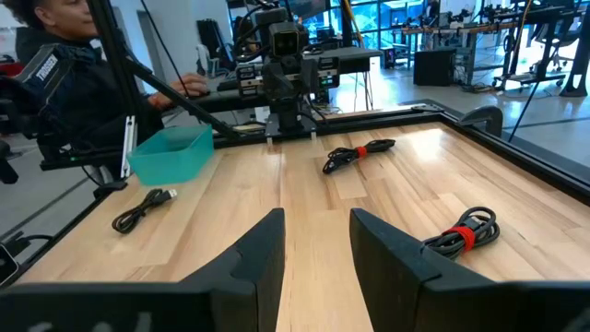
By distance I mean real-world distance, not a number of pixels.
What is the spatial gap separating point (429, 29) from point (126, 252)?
16.348ft

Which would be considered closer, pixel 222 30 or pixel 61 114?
pixel 61 114

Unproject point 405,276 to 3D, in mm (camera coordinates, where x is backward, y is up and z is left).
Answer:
(-66, -24, -25)

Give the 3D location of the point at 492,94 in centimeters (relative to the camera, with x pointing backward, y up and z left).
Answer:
(-392.2, 98.0, -266.0)

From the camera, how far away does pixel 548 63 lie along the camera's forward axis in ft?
11.682

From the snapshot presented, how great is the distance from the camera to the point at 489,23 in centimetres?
388.2

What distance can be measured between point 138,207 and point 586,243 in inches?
23.15

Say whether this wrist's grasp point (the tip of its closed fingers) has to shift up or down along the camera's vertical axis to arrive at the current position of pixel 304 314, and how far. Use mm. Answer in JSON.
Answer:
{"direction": "down", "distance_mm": 119}

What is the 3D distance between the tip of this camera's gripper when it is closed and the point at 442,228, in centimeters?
31.6

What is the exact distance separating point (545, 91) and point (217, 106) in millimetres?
4408

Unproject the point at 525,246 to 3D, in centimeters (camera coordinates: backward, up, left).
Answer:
(-32.2, -8.6, -25.4)

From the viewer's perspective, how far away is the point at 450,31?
4194mm

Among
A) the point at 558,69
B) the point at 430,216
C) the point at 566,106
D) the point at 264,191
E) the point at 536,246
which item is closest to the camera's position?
the point at 536,246

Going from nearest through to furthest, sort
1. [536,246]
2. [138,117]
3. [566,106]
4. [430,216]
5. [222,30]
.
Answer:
1. [536,246]
2. [430,216]
3. [138,117]
4. [566,106]
5. [222,30]

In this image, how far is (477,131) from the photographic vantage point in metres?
0.601

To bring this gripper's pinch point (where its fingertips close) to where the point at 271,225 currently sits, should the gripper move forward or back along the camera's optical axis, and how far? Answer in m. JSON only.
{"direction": "back", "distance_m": 0.021}

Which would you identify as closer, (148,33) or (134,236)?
(134,236)

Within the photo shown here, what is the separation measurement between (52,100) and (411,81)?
5299 millimetres

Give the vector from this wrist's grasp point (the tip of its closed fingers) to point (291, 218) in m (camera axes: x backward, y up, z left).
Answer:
(-0.319, -0.053, 0.012)

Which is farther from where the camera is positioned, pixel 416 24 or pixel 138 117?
pixel 416 24

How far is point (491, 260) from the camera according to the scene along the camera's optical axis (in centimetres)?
31.0

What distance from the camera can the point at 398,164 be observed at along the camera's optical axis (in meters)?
0.541

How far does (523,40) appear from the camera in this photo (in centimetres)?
386.0

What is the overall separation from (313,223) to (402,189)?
0.156m

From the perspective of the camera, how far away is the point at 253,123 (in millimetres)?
895

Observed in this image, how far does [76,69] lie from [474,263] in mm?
925

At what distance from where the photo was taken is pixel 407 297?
0.216ft
